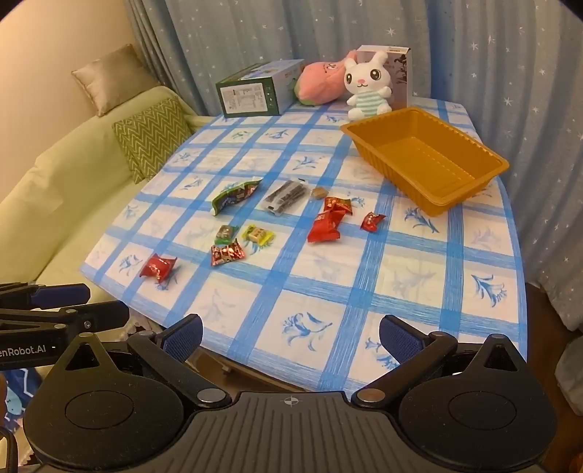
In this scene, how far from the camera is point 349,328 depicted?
1.024 feet

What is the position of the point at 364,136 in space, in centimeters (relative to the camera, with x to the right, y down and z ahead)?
(15.4, -23.7, 51.4)

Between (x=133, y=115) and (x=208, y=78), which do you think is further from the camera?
(x=208, y=78)

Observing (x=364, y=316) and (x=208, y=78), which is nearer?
(x=364, y=316)

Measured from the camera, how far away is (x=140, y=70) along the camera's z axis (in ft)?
4.022

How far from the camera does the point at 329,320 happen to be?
32.4 centimetres

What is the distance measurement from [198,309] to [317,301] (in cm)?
16.9

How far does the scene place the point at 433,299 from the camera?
31.0 centimetres

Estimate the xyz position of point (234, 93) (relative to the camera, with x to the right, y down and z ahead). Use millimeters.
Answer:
(-171, -484, 724)

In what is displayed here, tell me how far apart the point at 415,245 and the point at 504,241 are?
0.524 feet

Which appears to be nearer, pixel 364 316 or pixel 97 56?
pixel 364 316

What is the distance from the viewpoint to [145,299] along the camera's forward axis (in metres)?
0.395

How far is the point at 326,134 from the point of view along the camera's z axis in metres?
0.615

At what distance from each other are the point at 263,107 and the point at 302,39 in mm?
447

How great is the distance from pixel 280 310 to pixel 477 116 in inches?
34.17

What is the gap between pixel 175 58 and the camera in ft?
3.955

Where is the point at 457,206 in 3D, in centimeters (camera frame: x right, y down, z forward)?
(28.7, -7.8, 40.1)

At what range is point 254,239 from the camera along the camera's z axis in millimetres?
426

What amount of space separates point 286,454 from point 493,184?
57.6 cm

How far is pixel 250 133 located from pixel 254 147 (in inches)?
3.63

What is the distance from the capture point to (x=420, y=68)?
2.169 ft

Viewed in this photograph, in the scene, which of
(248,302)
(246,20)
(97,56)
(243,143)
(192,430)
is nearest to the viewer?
(192,430)

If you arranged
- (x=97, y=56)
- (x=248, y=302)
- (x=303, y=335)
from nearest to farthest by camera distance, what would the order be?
(x=303, y=335), (x=248, y=302), (x=97, y=56)
